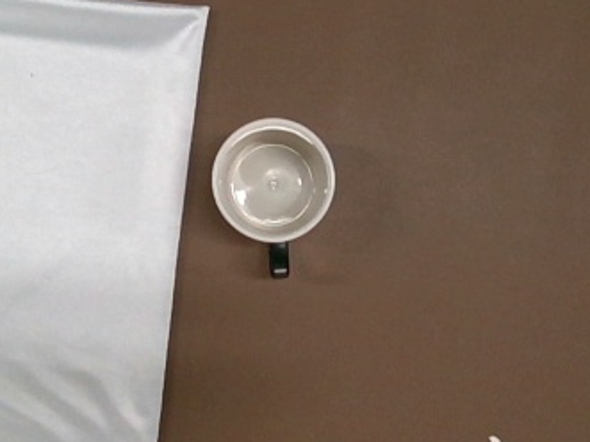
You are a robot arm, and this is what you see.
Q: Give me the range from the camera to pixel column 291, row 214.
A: 61.1 centimetres, roughly.
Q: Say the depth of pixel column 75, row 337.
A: I'd say 61.0 centimetres.
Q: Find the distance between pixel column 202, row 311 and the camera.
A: About 61.4 centimetres.
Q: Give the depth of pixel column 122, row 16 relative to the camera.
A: Roughly 61.0 centimetres.
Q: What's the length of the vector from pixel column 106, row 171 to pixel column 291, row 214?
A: Roughly 16.9 centimetres.
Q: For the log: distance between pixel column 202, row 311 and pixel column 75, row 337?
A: Around 11.5 centimetres, point to point.
